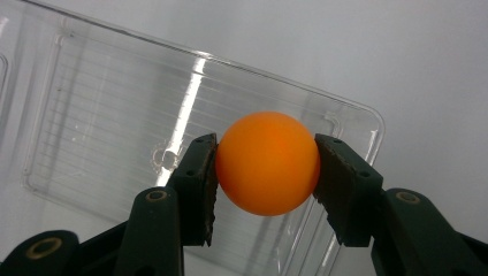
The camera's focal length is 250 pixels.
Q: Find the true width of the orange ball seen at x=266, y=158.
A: roughly 3.5 cm
